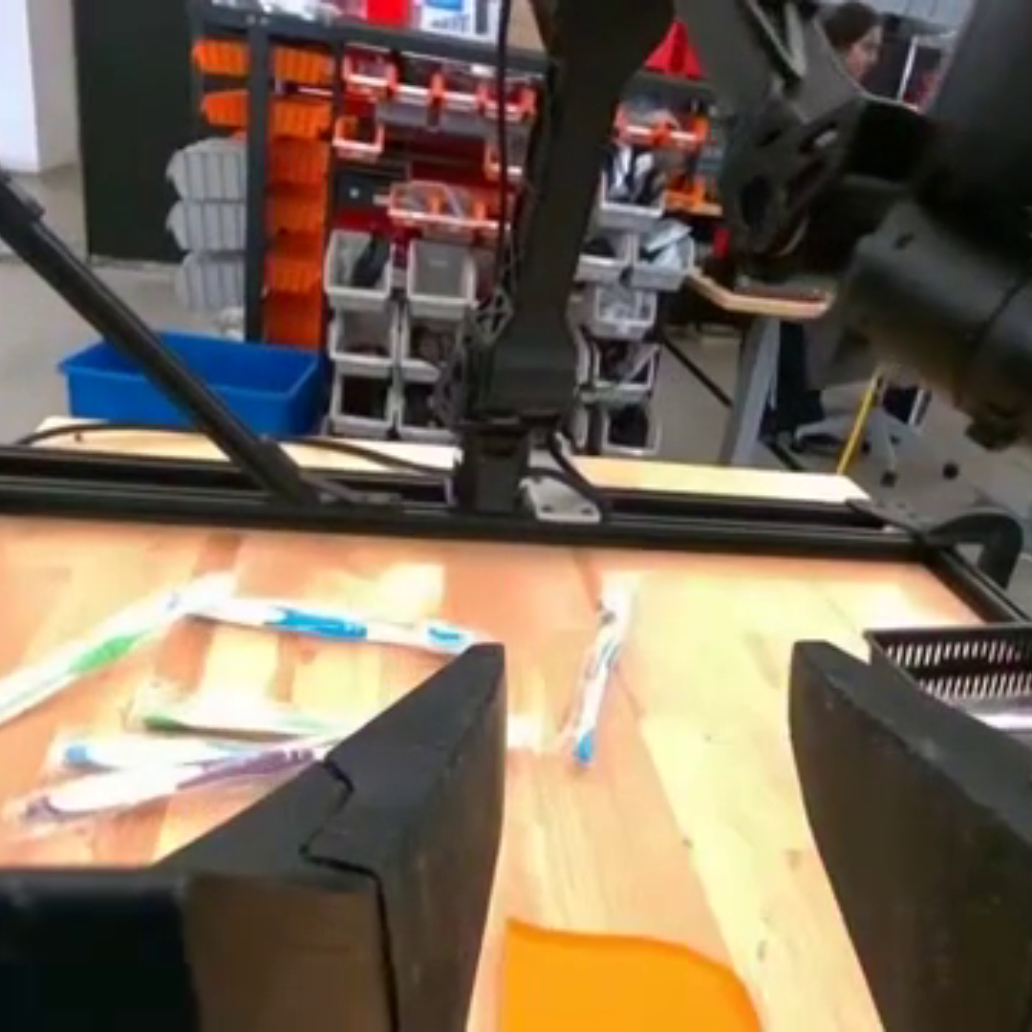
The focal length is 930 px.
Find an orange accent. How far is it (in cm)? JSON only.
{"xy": [597, 984], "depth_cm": 35.5}
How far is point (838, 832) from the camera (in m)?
0.091
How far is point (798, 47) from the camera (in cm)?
36.3
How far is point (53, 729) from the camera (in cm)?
43.8
